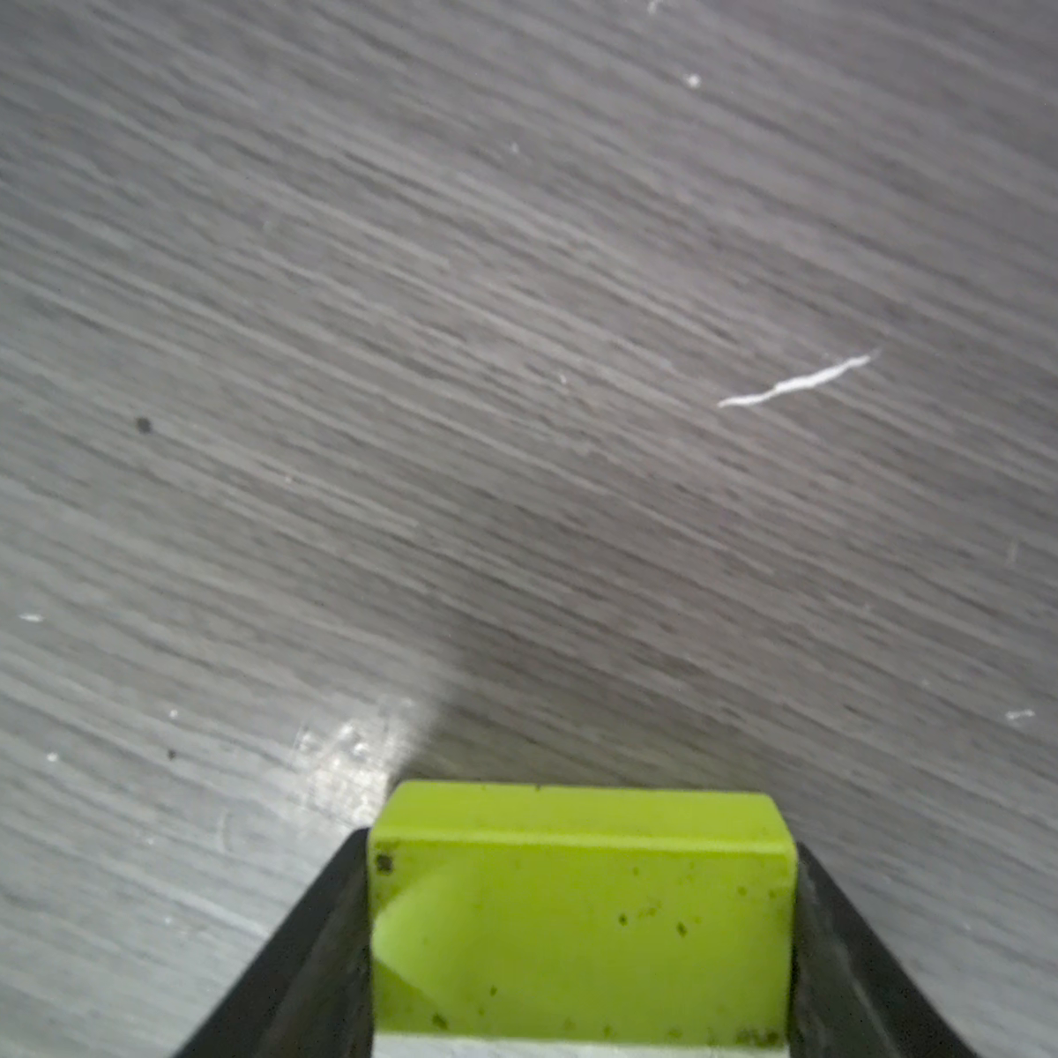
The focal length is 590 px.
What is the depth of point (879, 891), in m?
0.096
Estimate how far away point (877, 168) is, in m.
0.085
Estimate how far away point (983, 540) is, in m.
0.090
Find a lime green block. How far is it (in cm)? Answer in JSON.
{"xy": [574, 912], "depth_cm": 8.2}
